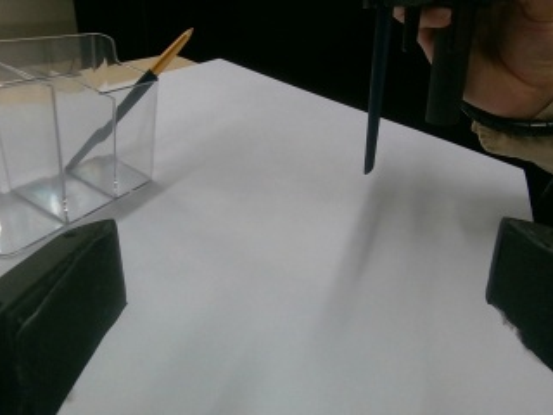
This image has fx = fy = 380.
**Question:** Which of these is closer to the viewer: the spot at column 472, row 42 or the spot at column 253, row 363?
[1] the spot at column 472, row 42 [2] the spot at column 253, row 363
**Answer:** [2]

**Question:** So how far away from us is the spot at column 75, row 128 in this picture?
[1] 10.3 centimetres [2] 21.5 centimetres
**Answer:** [2]

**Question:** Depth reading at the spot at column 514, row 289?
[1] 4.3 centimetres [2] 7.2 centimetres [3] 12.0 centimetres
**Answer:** [2]

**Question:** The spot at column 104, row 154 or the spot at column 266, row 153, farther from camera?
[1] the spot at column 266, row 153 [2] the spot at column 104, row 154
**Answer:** [1]

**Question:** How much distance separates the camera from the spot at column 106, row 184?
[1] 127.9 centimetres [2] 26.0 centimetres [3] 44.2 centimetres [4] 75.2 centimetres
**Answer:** [2]

